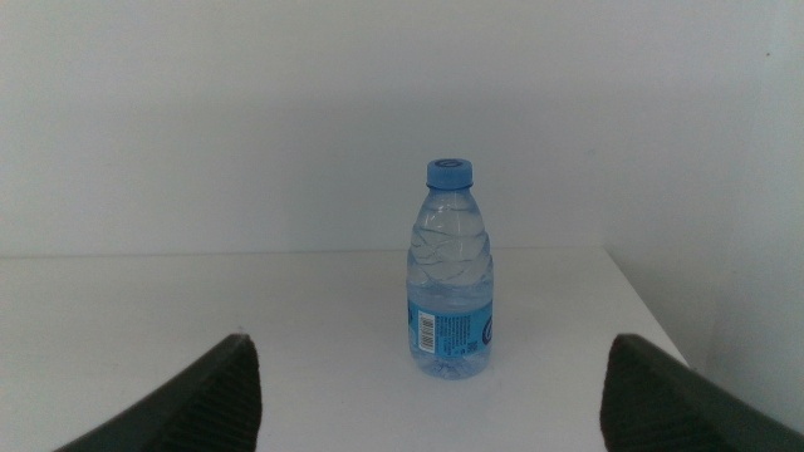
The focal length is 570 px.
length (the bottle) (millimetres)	162
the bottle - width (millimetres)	61
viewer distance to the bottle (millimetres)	395
